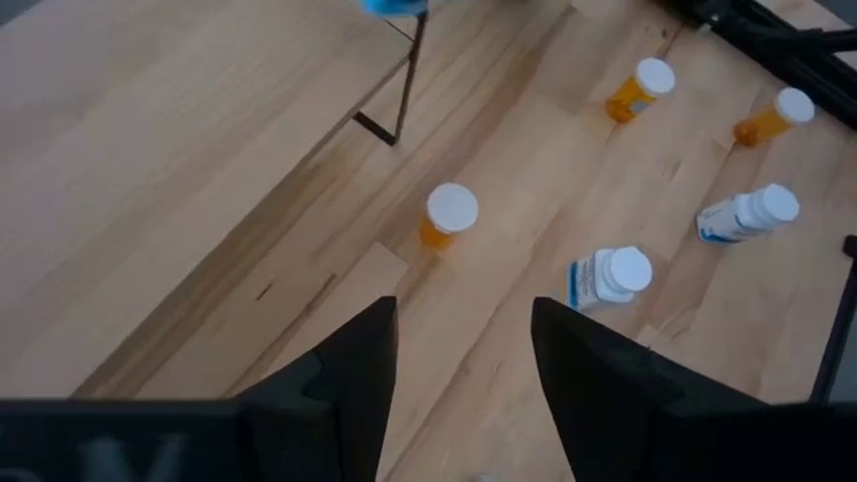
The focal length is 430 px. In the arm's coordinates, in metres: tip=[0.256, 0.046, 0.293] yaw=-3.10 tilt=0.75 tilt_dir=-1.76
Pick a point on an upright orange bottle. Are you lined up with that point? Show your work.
Upright orange bottle: at (449, 214)
Spot straight below the gripper: (375, 388)
Offset right in the picture ≈ 0.051 m
Offset up in the picture ≈ 0.139 m
Picture right, in the arm's axes = (cos(yaw), sin(yaw)) = (cos(-3.10), sin(-3.10)) = (-0.999, -0.042)
Picture up, in the arm's axes = (-sin(yaw), cos(yaw)) = (0.042, -0.999)
Move = offset right · picture right + offset up · picture up = 0.051 · (-0.999, -0.042) + 0.139 · (0.042, -0.999) = (-0.045, -0.141) m
Goal = tip + move = (0.256, 0.046) + (-0.045, -0.141) = (0.211, -0.095) m
Length of the move = √((-0.045)² + (-0.141)²) = 0.148 m
Lined up (within 0.02 m)? 0.148 ≥ 0.02, so no
